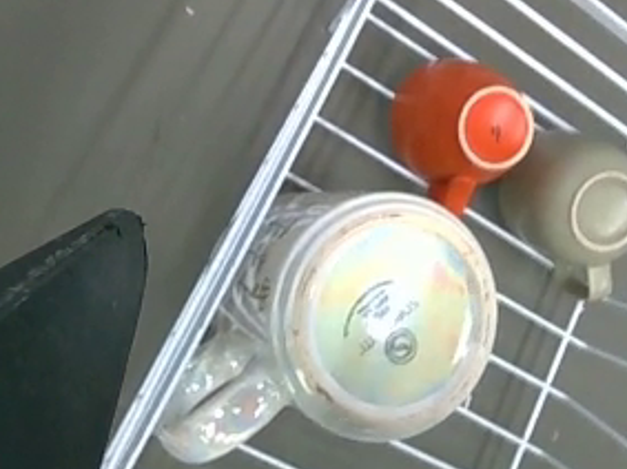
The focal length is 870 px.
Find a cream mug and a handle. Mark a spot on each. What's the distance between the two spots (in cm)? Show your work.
Cream mug: pixel (362, 299), depth ≈ 29.5 cm
Handle: pixel (229, 394), depth ≈ 29.6 cm
Offset in the image plane ≈ 5.6 cm
Depth offset = 29.6 - 29.5 = 0.1 cm
Straight-line distance = sqrt(offset in the image plane^2 + depth offset^2) = sqrt(5.6^2 + 0.1^2) = 5.6 cm
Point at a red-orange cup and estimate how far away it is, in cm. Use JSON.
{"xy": [459, 118], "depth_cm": 38.8}
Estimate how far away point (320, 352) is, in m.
0.286
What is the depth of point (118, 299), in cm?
13.6
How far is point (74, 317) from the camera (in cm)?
11.8
